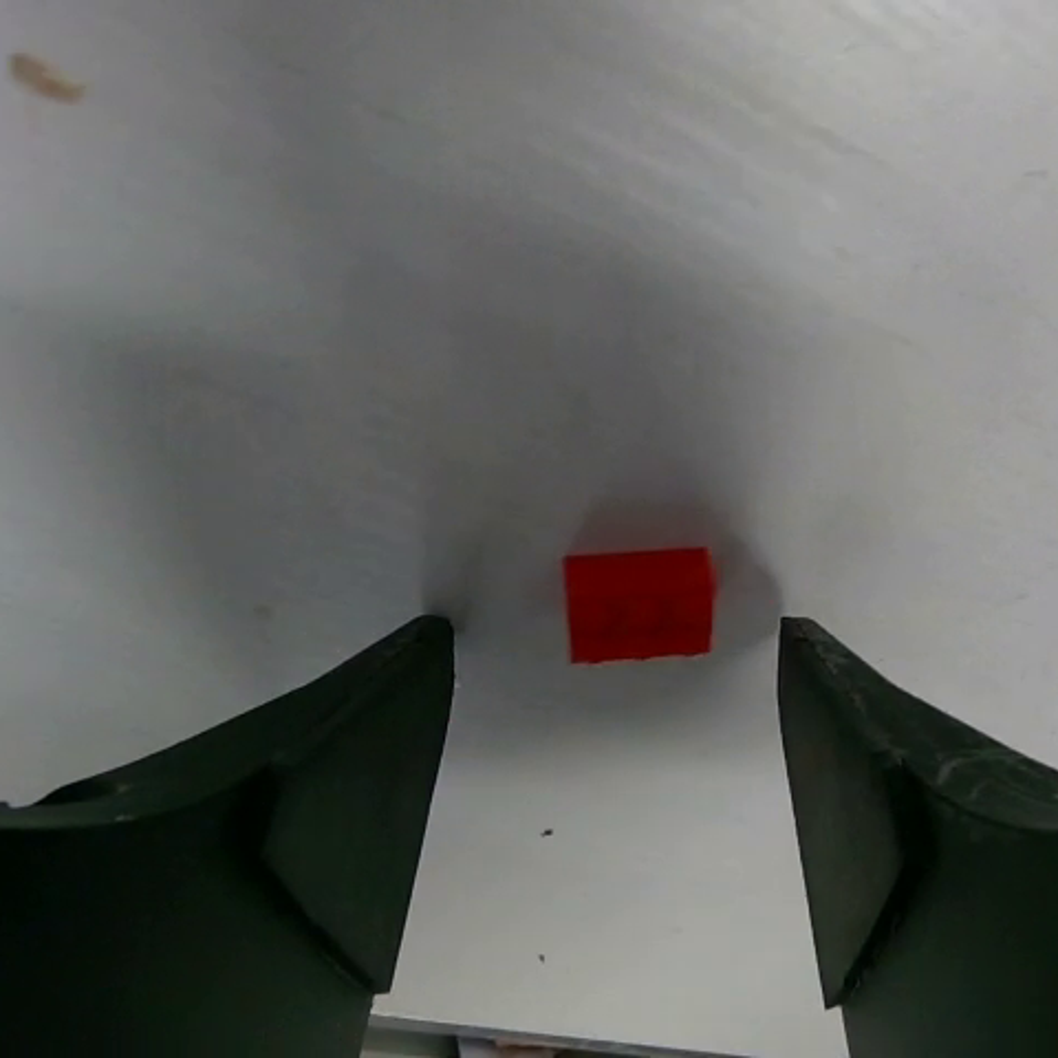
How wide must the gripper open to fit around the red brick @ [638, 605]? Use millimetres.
About 24mm, judging by the image.
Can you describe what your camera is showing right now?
A small red block sits on a pale grey-white surface, between the tips of two dark gripper fingers that reach in from the lower left and lower right. Soft shadows fall across the surface, which has a brownish mark at the upper left and a few dark specks nearer the bottom.
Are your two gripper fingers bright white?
No, they're dark, nearly black.
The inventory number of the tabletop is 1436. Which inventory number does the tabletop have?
The tabletop's inventory number is 1436.
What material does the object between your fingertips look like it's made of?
It looks like it's made of plastic.
